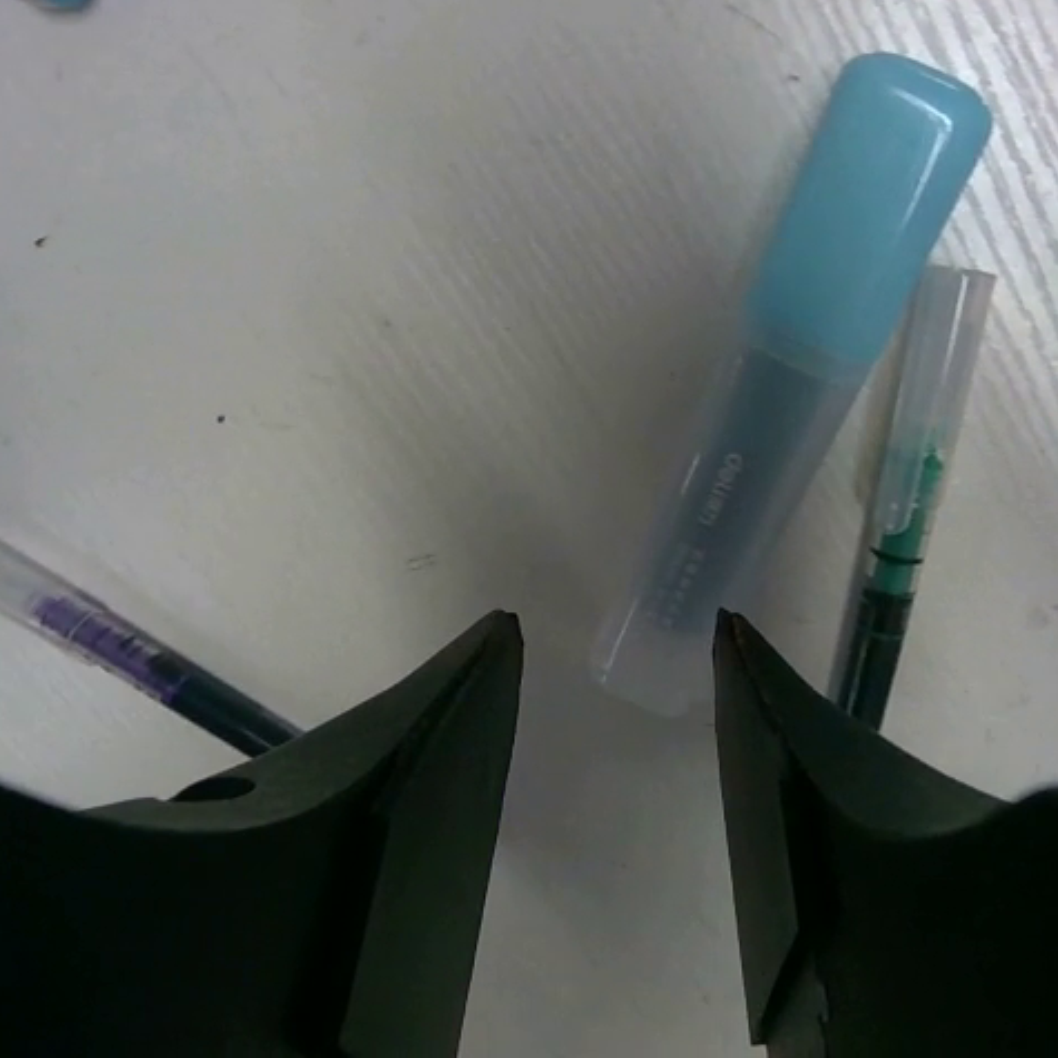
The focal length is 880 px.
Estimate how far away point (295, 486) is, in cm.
18.1
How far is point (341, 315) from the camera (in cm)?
16.6
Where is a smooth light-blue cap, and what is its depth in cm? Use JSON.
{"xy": [903, 132], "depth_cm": 12.5}
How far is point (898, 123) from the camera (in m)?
0.125
